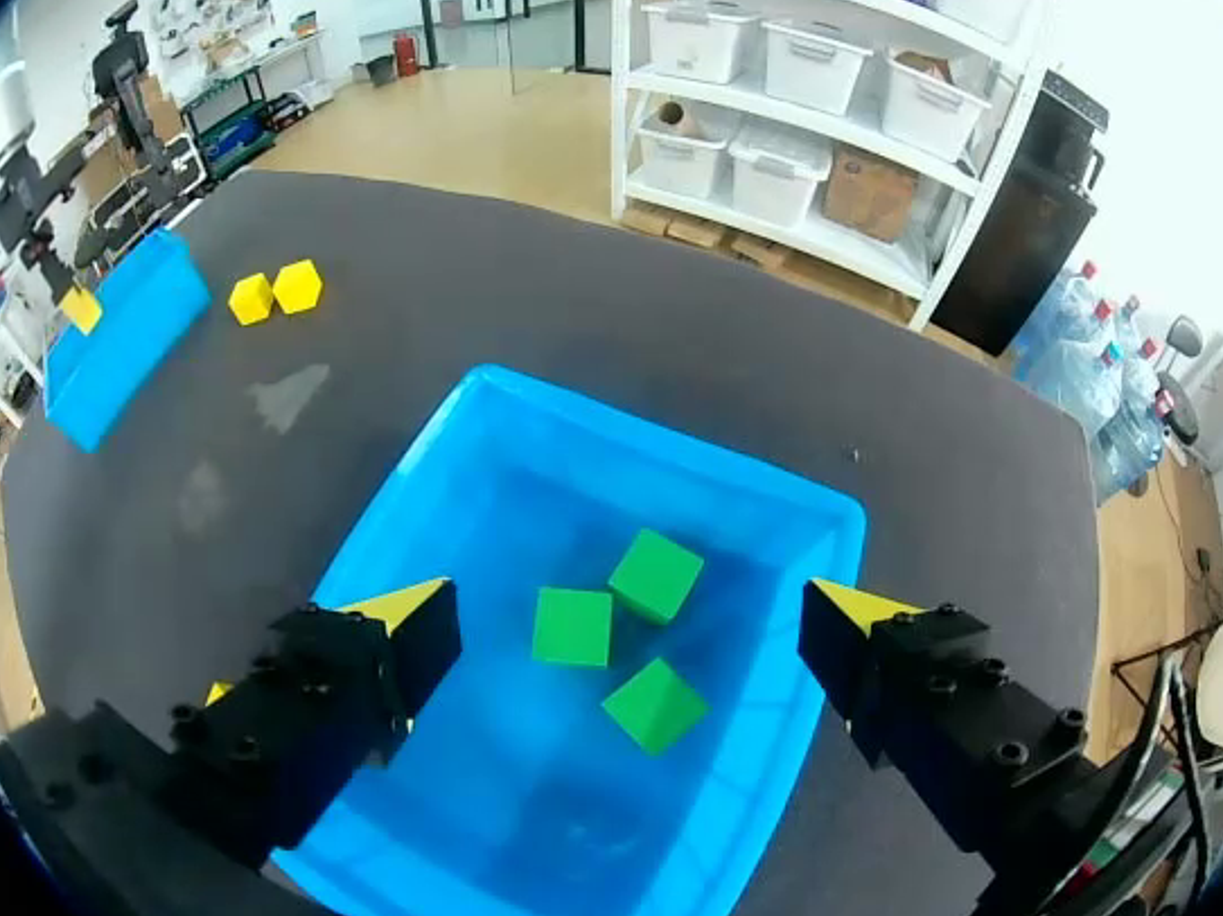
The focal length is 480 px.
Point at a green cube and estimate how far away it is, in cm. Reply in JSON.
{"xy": [655, 576], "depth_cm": 18.3}
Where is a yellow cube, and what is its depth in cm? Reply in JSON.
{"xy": [298, 283], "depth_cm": 29.7}
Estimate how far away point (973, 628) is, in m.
0.07
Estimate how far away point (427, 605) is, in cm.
9.5
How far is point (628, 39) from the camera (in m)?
1.05
